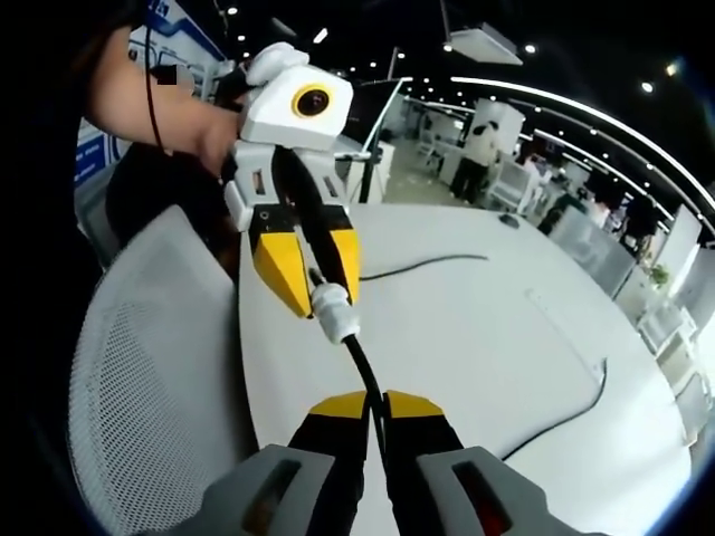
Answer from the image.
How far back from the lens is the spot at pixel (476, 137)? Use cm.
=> 266.8 cm
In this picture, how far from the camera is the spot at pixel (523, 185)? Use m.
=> 2.082 m
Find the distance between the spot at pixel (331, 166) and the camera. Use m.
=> 0.166 m
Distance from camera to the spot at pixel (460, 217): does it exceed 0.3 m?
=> Yes
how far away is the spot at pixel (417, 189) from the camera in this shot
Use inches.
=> 126.1 in
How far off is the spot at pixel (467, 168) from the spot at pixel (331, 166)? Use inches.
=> 138.7 in
